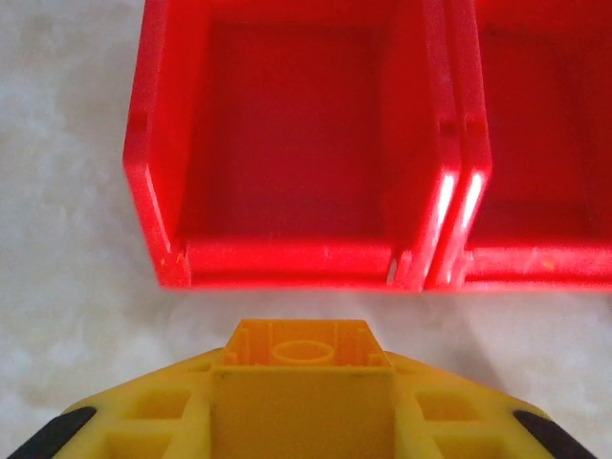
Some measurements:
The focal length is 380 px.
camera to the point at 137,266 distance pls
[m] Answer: 0.200 m
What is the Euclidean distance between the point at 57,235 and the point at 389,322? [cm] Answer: 18.4 cm
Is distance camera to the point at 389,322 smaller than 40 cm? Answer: Yep
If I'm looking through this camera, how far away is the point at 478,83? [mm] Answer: 140 mm
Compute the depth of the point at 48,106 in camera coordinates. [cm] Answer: 22.0 cm
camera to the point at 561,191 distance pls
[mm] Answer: 215 mm
